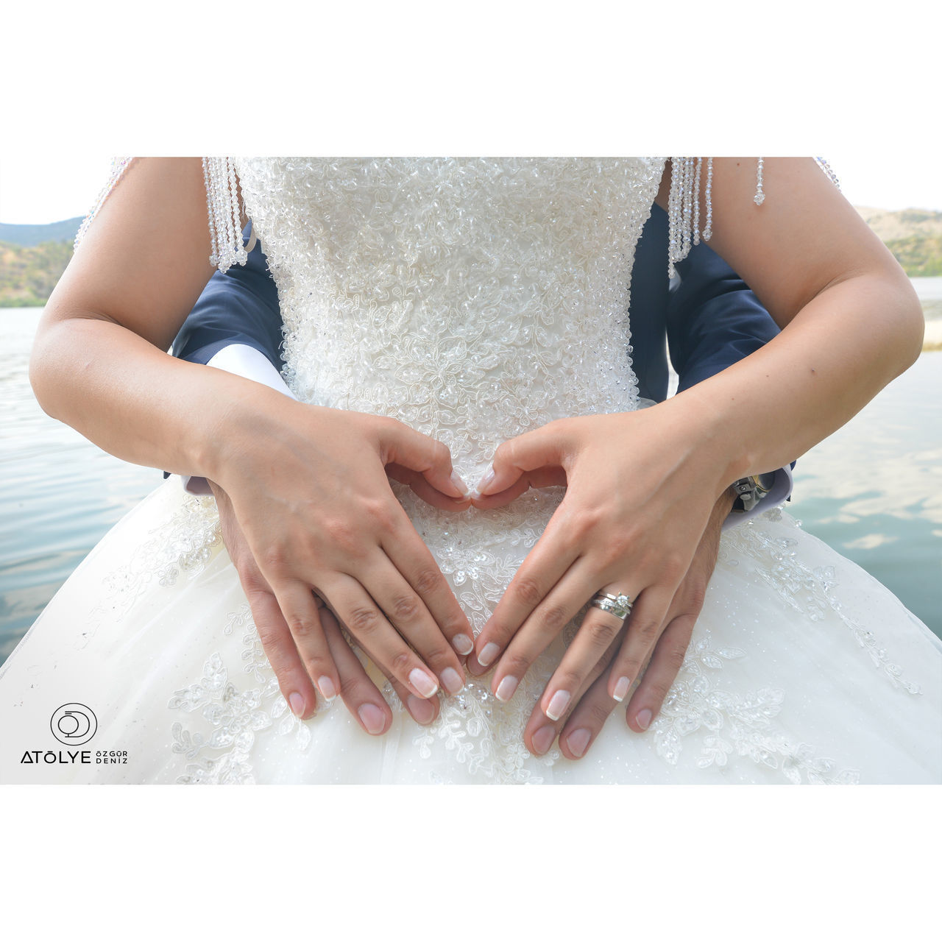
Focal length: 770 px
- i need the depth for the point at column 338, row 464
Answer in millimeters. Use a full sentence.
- Along the camera's viewing axis, the point at column 338, row 464 is 391 millimeters out.
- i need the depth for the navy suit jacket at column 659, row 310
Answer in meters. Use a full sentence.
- Looking through the camera, the navy suit jacket at column 659, row 310 is about 0.590 meters away.
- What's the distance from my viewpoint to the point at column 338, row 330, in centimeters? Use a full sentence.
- Looking through the camera, the point at column 338, row 330 is about 47.5 centimeters away.
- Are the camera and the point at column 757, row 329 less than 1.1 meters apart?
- Yes.
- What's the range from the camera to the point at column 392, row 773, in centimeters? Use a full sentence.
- Looking through the camera, the point at column 392, row 773 is about 37.5 centimeters away.
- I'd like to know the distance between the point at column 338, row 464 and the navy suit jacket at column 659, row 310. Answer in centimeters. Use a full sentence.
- Between the point at column 338, row 464 and the navy suit jacket at column 659, row 310, the distance is 31.4 centimeters.
